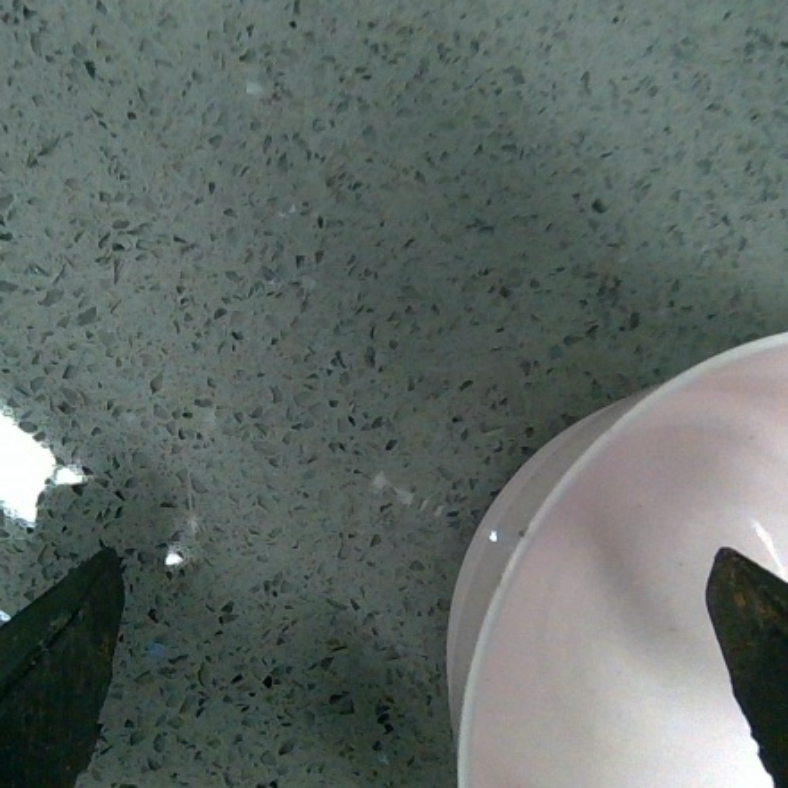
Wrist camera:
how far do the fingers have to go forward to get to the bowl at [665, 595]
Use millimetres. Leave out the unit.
30
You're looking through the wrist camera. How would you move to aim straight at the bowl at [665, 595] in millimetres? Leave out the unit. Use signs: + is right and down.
(57, 36)
